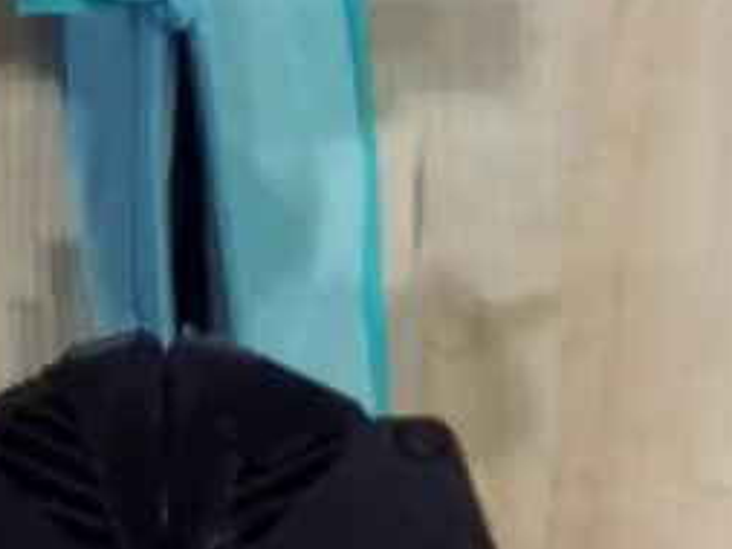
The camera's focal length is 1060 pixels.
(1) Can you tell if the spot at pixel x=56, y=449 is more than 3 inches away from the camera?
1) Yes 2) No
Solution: 1)
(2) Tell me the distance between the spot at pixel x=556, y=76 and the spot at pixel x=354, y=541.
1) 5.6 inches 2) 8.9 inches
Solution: 2)
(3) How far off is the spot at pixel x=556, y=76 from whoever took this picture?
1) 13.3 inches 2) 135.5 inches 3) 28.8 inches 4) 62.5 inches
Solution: 1)
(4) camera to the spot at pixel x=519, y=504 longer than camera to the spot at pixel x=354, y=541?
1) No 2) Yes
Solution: 2)
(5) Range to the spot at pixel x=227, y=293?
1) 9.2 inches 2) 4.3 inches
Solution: 1)
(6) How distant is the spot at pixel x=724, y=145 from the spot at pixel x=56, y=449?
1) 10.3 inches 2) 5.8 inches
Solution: 1)
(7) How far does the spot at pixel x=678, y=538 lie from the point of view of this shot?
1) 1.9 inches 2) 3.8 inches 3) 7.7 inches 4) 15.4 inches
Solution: 4)
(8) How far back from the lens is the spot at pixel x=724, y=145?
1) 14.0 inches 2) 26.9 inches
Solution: 1)
